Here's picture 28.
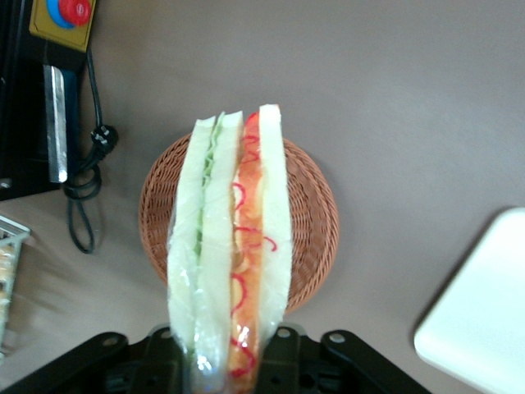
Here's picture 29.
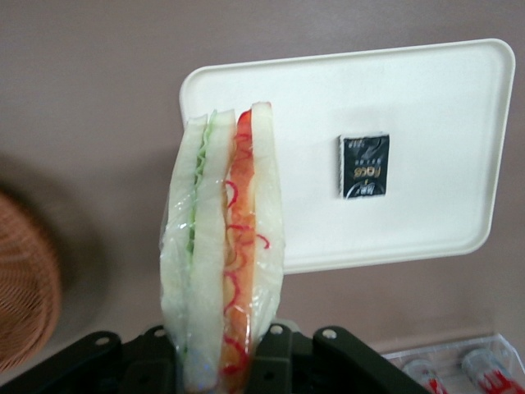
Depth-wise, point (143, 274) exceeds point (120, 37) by 10 centimetres.
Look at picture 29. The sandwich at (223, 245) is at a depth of 11 centimetres.
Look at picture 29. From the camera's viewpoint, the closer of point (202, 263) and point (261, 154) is point (202, 263).
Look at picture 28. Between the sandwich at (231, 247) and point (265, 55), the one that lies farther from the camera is point (265, 55).
